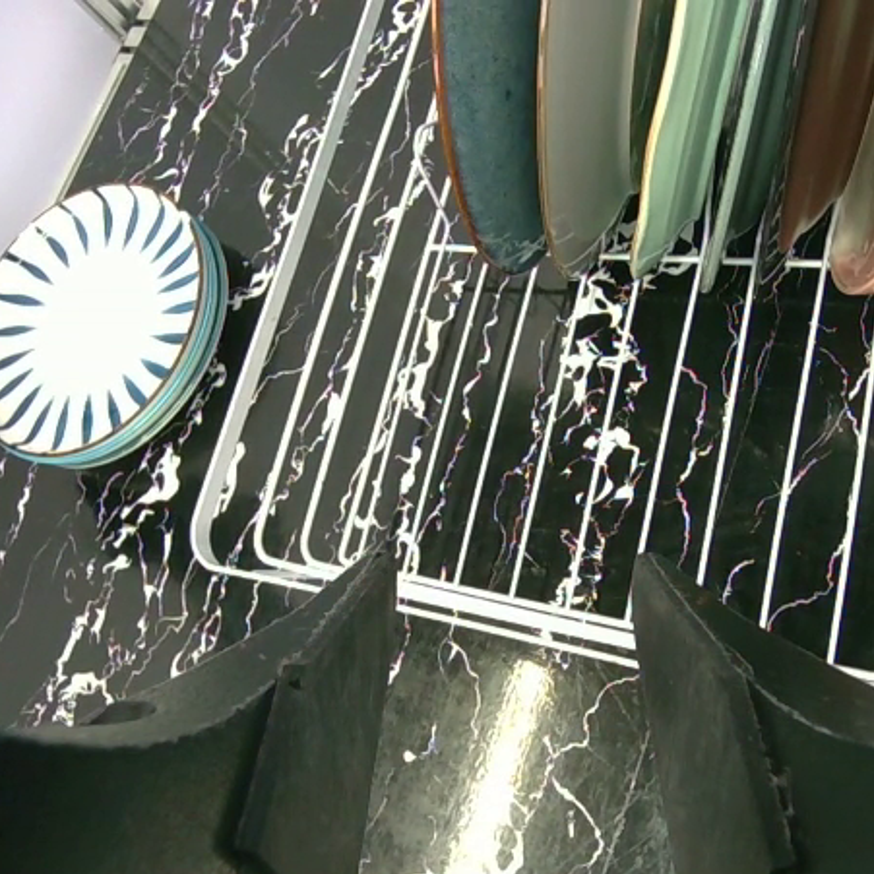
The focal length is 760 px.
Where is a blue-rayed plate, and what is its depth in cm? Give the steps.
Pixel: (97, 314)
Edges: (6, 444), (181, 211)
Size in pixels = sqrt((181 - 6)**2 + (444 - 211)**2) = 291 px
Actual size ~ 19.8 cm
Depth = focal length * actual size / size in pixels = 760 * 19.8 / 291 = 51.7 cm
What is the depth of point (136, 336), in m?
0.51
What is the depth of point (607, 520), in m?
0.39
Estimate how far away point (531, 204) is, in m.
0.34
